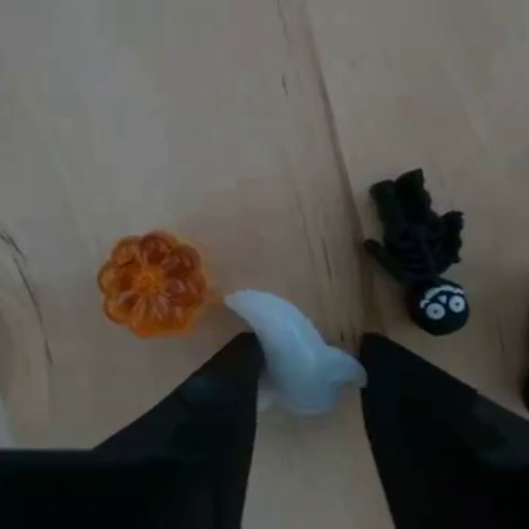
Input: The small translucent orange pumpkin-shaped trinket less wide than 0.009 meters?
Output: No.
